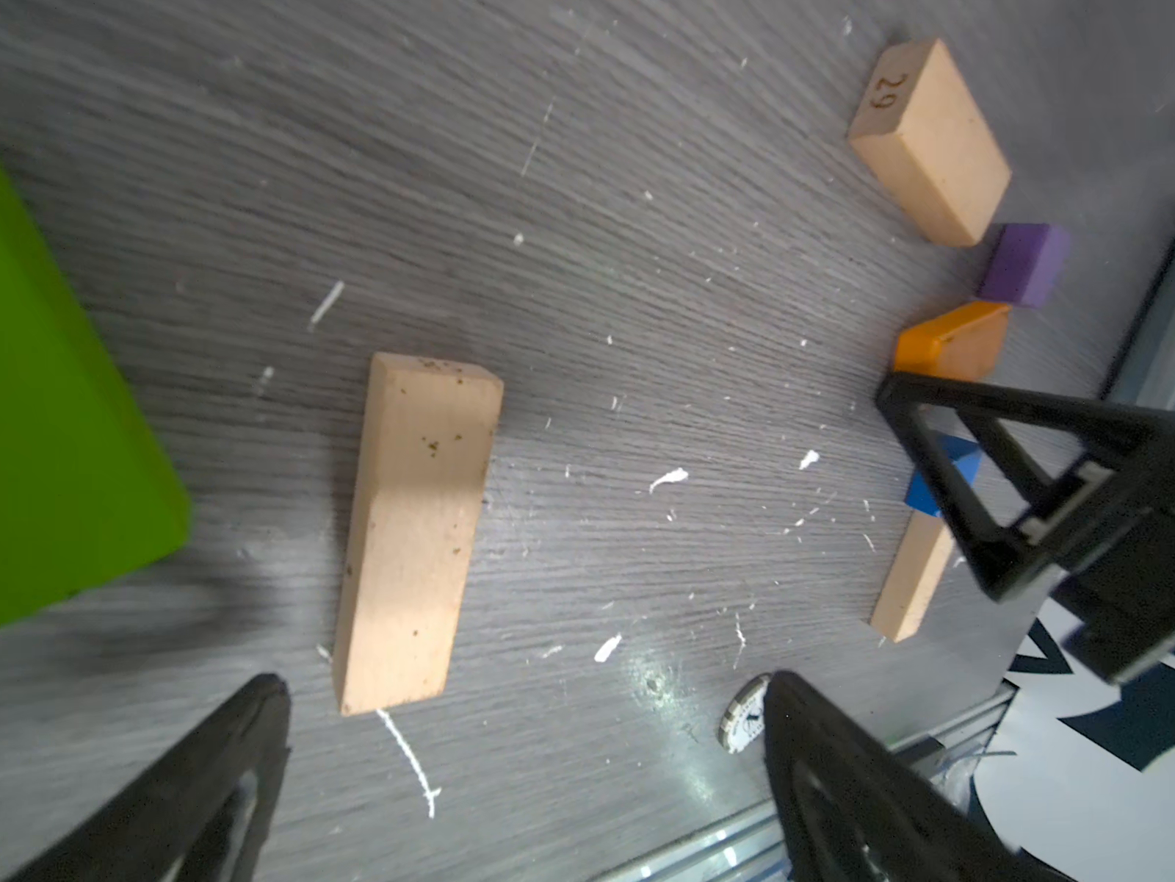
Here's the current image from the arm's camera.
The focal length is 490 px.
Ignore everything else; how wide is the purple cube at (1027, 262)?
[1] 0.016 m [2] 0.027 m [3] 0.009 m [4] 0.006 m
[2]
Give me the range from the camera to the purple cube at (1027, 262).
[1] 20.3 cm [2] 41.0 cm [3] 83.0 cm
[1]
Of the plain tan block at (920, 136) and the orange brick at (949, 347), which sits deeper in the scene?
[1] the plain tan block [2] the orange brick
[2]
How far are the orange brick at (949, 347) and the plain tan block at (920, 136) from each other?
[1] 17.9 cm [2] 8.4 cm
[2]
